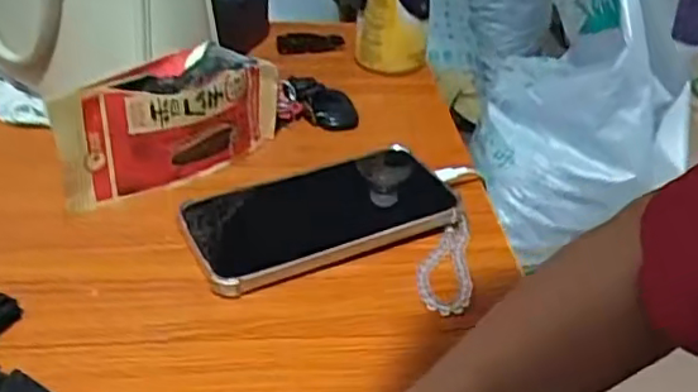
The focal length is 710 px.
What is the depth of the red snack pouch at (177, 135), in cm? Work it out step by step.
Opposite edges: (61, 161), (278, 80)
Real size ~ 15.8 cm
Size in pixels = sqrt((278 - 61)**2 + (161 - 80)**2) = 232 px
Depth = focal length * real size / size in pixels = 710 * 15.8 / 232 = 48.4 cm
